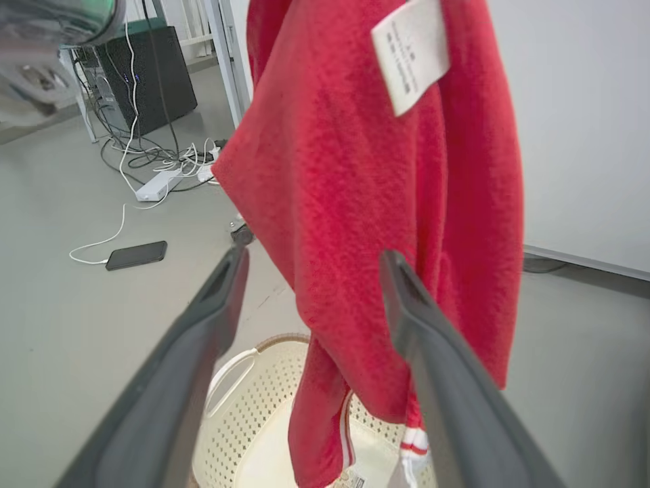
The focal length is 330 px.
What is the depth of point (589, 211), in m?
0.60
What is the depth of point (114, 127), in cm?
171.5
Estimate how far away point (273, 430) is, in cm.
51.3
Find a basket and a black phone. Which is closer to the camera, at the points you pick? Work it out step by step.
Basket: at (251, 407), depth ~ 48.6 cm
Black phone: at (135, 254), depth ~ 93.4 cm
Comparison: 48.6 < 93.4
Closer: basket
